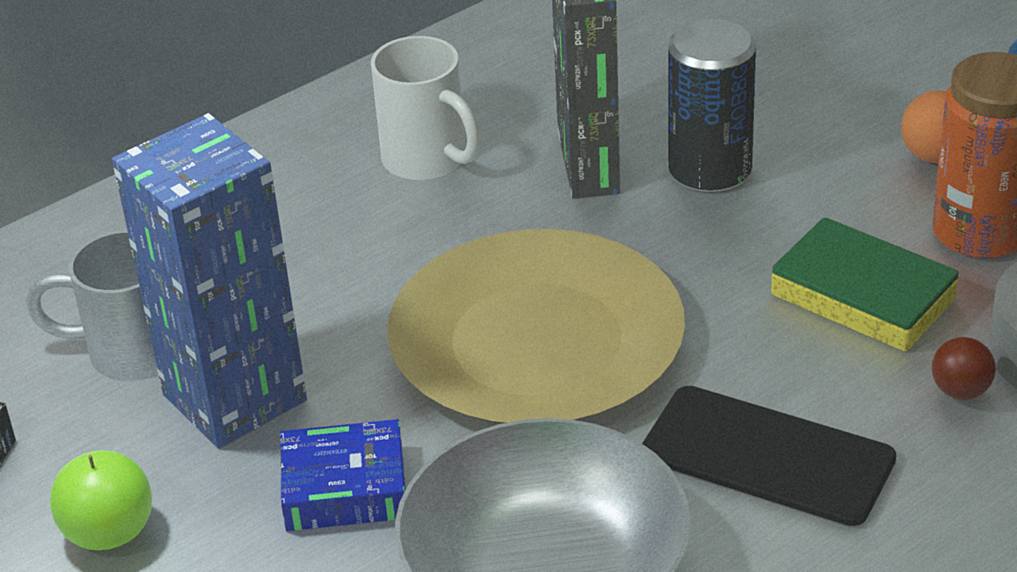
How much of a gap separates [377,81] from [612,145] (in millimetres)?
189

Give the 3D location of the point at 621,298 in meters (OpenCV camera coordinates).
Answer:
(0.082, 0.009, 1.493)

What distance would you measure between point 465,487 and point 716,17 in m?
0.62

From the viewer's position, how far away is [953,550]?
51.18 inches

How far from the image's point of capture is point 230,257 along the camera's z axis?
1.32 m

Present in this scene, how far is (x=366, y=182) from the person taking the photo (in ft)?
5.35

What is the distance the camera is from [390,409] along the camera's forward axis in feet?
4.68

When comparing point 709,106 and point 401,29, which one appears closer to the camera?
point 709,106

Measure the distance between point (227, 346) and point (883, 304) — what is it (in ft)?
1.50

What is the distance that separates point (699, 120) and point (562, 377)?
24.6 centimetres

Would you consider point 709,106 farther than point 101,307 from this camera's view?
Yes

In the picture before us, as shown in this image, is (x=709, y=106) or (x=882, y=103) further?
(x=882, y=103)

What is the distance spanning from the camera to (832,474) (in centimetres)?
134.5

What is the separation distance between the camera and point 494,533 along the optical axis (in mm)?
1326

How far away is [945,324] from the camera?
1466 mm

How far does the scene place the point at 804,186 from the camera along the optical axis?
1598mm

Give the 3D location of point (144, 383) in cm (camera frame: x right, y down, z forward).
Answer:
(-25.9, 6.9, 146.1)
